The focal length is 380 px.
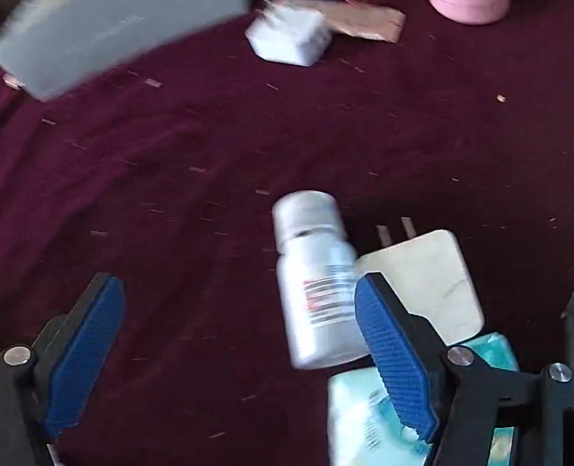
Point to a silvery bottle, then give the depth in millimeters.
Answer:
(318,289), 157 millimeters

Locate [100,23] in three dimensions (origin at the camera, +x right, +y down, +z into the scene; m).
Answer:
(-0.176, -0.199, 0.290)

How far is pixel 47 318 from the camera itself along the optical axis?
23.6 centimetres

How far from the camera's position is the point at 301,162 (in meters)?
0.224

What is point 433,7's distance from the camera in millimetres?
242

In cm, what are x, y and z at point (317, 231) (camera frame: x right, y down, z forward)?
(1.4, 0.0, 17.1)

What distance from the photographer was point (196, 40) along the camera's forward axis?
31.3cm

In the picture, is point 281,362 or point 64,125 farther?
point 64,125

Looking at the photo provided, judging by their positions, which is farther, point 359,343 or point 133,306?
point 133,306

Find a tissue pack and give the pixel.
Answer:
(380, 431)

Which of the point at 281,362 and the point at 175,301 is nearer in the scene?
the point at 281,362

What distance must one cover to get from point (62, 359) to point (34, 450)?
2.6 cm

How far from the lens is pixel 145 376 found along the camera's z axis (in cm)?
19.7

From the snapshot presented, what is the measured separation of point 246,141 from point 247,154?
11 mm

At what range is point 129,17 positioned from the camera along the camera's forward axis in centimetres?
29.2

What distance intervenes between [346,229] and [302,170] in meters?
0.047

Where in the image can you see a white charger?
(429, 277)

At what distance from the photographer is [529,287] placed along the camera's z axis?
0.507ft

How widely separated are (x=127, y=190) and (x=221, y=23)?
0.183m

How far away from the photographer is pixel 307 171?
0.724 ft
